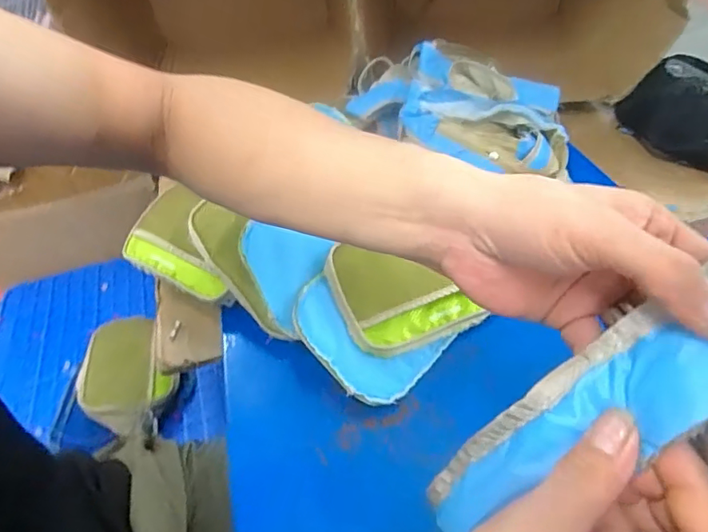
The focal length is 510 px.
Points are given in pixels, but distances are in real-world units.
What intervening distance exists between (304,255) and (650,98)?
703 millimetres

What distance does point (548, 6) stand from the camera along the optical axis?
1.22 metres

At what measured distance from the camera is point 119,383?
2.838 feet

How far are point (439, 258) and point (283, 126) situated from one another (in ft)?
0.42

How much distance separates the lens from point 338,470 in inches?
18.64

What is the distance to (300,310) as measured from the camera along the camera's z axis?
1.665ft

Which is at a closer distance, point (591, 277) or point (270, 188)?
point (591, 277)

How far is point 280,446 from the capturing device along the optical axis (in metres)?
0.52

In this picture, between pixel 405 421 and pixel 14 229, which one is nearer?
pixel 405 421

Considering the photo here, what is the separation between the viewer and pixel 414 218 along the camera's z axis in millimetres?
256

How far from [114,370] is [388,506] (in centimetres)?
59.6

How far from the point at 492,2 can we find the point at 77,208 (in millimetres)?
1167

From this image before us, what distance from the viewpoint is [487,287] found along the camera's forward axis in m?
0.25

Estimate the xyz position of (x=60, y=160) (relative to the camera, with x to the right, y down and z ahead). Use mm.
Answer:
(-185, -68, 329)

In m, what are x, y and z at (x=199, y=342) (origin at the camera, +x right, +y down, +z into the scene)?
(-0.173, 0.084, 0.600)

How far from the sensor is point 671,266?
189 millimetres

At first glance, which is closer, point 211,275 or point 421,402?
point 421,402

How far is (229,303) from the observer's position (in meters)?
0.57

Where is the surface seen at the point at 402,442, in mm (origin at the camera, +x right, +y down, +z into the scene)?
(45, 157, 476)

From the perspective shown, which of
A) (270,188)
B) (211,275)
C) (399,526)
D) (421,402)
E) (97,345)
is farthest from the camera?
(97,345)

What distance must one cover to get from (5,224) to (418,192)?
1242 millimetres

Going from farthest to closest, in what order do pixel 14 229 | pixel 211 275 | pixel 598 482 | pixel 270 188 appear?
pixel 14 229 → pixel 211 275 → pixel 270 188 → pixel 598 482

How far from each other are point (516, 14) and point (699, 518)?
4.496 feet
